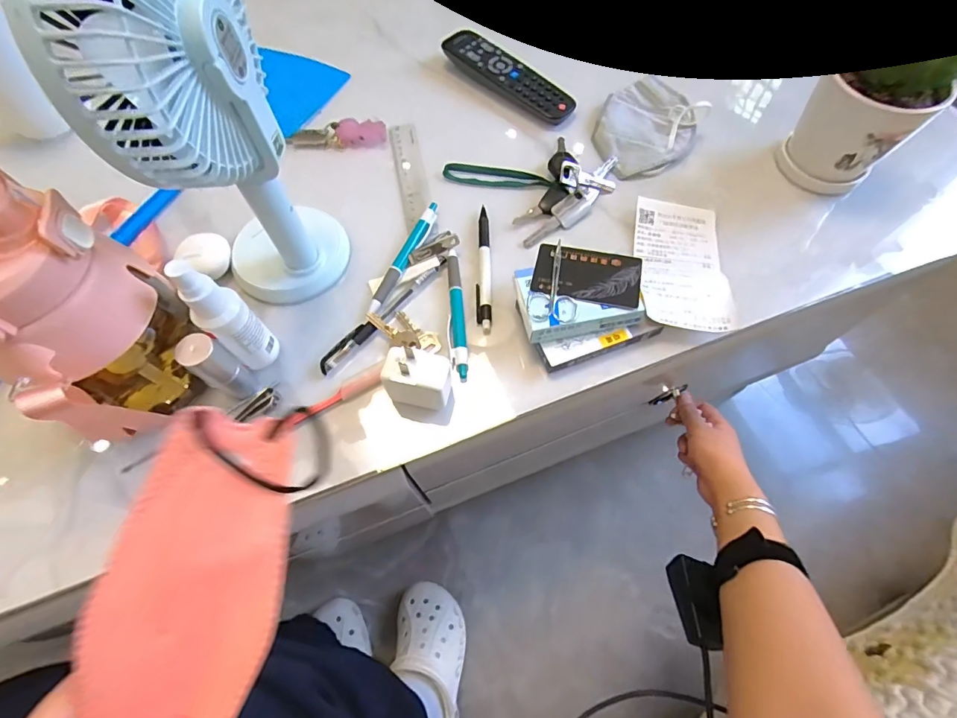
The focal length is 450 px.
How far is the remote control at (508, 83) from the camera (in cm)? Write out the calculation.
Edge pixels: (447, 37), (568, 118)
Actual span across the line of sight ≈ 16.2 cm
Span in pixels = sqrt((568 - 447)^2 + (118 - 37)^2) = 146 px
Distance from the camera = focal length * actual span / span in pixels = 450 * 16.2 / 146 = 49.9 cm
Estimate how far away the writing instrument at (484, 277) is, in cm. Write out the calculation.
Edge pixels: (483, 204), (483, 333)
Actual span across the line of sight ≈ 11.7 cm
Span in pixels = 333 - 204 = 129 px
Distance from the camera = focal length * actual span / span in pixels = 450 * 11.7 / 129 = 40.8 cm
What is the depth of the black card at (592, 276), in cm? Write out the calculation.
Edge pixels: (534, 266), (640, 285)
Actual span across the line of sight ≈ 8.6 cm
Span in pixels = sqrt((640 - 534)^2 + (285 - 266)^2) = 108 px
Distance from the camera = focal length * actual span / span in pixels = 450 * 8.6 / 108 = 35.8 cm
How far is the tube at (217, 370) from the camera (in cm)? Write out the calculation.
Edge pixels: (181, 339), (253, 395)
Actual span across the line of sight ≈ 6.7 cm
Span in pixels = sqrt((253 - 181)^2 + (395 - 339)^2) = 91 px
Distance from the camera = focal length * actual span / span in pixels = 450 * 6.7 / 91 = 33.1 cm
